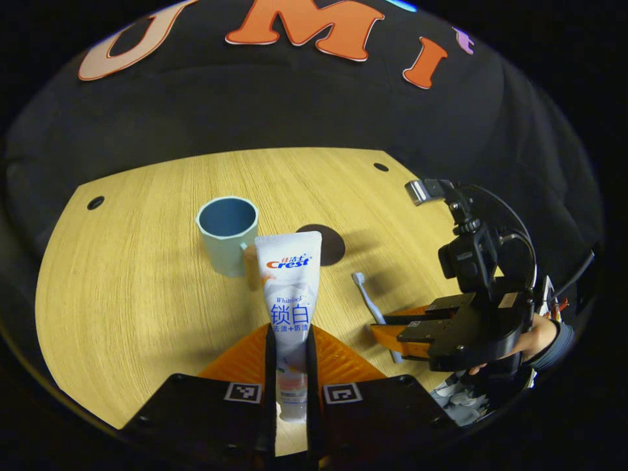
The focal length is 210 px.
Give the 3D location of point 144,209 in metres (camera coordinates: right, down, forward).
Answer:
(-0.380, -0.072, 0.357)

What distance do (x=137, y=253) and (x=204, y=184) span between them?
0.255 m

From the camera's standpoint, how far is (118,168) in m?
0.393

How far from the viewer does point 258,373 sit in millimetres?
75

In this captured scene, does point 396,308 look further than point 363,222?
No

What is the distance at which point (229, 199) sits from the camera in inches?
11.15

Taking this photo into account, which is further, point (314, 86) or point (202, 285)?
point (314, 86)

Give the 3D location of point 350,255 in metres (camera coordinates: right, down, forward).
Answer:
(0.066, 0.041, 0.374)

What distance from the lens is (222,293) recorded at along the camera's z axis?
10.95 inches

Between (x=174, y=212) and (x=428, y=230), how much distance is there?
599 millimetres

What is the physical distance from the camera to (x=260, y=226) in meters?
0.383

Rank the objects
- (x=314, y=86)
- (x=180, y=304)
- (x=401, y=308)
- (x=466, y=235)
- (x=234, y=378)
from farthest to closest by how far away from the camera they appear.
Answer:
(x=314, y=86), (x=401, y=308), (x=180, y=304), (x=466, y=235), (x=234, y=378)

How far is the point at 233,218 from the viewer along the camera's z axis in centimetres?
30.5

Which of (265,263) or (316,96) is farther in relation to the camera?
(316,96)

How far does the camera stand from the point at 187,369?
0.598 feet

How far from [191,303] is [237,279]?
83 millimetres

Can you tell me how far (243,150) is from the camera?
58.5cm

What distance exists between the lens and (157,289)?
25.0cm

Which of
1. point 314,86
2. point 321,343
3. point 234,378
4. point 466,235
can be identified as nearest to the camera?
point 234,378

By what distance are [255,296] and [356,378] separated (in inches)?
9.39

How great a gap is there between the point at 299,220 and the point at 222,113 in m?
0.402

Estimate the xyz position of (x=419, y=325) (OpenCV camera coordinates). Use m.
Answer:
(0.124, 0.114, 0.198)

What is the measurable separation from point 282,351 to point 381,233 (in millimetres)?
370
